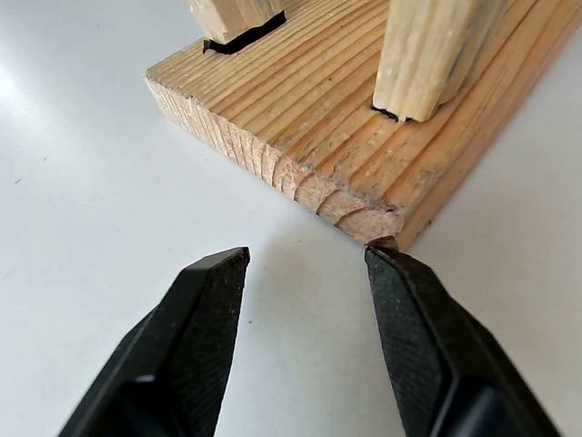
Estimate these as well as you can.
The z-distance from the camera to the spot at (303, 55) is 5 inches.
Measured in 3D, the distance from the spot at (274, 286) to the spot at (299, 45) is 5 inches.
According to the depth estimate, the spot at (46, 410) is 3 inches from the camera.
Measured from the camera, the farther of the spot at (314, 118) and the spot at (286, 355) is the spot at (314, 118).
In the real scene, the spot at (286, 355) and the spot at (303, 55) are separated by 5 inches, point to point.
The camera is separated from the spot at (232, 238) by 5 inches.
